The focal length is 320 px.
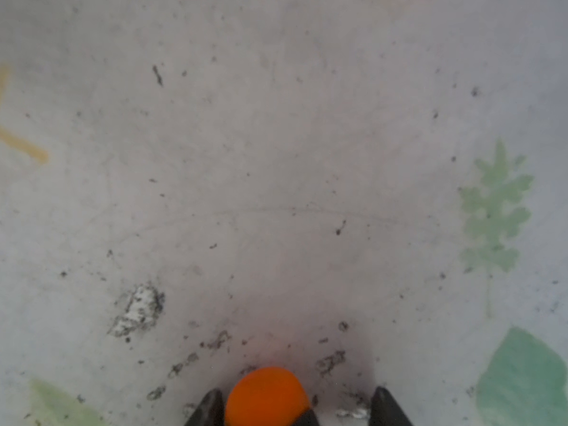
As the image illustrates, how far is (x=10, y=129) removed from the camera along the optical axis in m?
0.09

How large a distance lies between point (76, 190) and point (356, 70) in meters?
0.08

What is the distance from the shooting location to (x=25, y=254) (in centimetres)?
8.9

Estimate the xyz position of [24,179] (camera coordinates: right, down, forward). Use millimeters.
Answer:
(-67, -8, 87)

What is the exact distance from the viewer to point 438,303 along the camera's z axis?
91 mm

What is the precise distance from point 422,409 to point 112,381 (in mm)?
93

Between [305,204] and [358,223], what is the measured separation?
0.051 ft

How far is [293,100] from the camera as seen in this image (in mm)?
85

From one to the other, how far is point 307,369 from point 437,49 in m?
0.09

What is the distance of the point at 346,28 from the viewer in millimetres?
83

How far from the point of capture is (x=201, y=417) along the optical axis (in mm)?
79

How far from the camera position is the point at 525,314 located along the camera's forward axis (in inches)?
3.56

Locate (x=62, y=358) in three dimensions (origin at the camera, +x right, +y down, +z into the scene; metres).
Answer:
(-0.062, 0.038, 0.092)

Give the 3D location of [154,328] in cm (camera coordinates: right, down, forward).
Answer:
(-3.6, 3.1, 9.2)

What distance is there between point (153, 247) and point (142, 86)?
0.128 ft

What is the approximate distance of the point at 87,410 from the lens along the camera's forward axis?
9.4 cm

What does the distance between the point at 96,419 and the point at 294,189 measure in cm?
8.6

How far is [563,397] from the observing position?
0.09 meters
